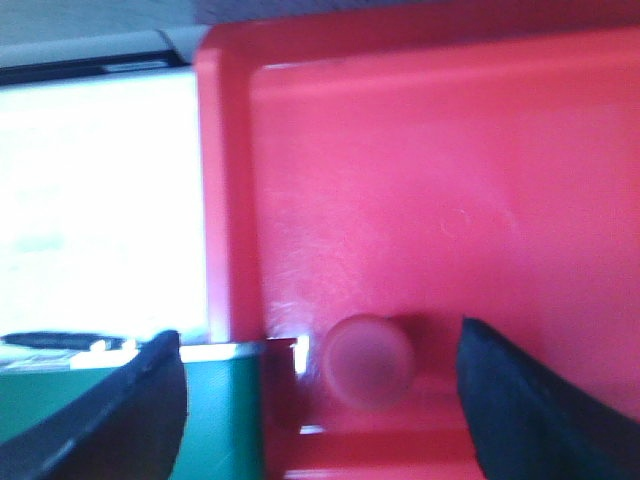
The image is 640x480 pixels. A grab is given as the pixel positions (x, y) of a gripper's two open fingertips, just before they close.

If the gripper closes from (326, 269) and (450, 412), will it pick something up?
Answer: Yes

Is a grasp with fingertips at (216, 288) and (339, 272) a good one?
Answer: No

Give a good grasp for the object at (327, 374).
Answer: [[304, 358], [436, 352]]

